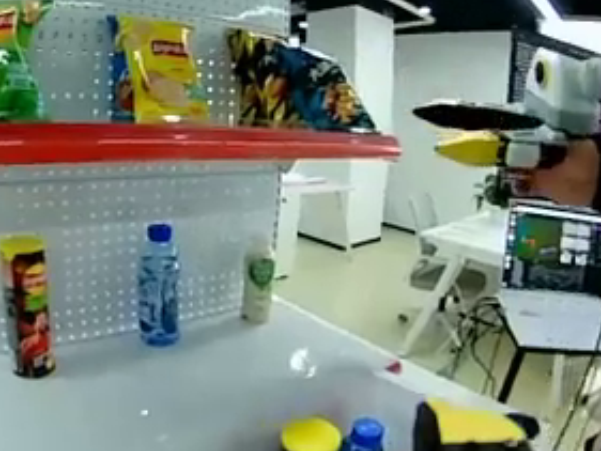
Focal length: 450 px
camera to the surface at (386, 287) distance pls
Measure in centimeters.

374.8 centimeters

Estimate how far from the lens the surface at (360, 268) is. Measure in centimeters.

420.5 centimeters

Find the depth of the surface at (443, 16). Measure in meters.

4.701 meters

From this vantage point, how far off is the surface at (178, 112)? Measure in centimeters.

58.8 centimeters

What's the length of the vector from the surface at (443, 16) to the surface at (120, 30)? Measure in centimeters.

503.0 centimeters

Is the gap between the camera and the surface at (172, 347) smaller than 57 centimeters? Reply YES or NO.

NO

